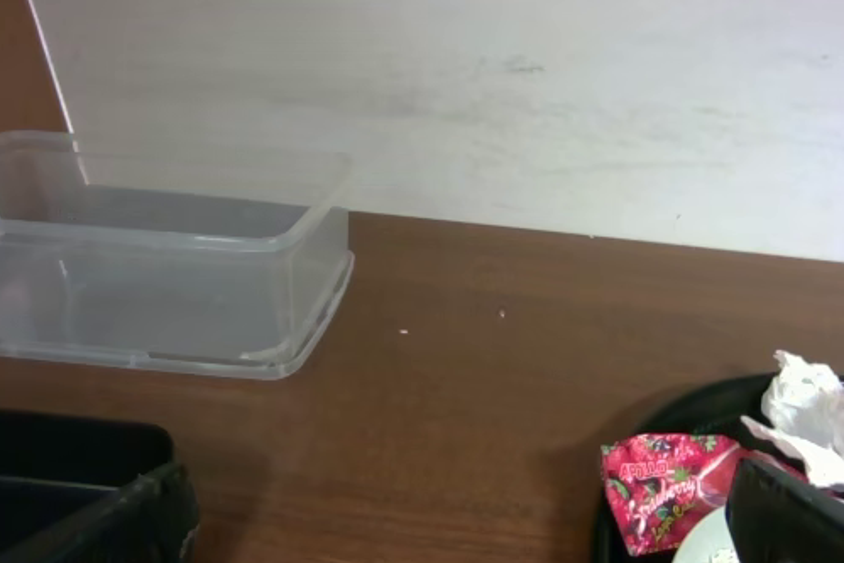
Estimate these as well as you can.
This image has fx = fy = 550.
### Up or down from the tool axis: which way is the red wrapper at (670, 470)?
down

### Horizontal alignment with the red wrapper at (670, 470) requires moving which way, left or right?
right

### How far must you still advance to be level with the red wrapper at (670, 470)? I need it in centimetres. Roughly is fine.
approx. 16 centimetres

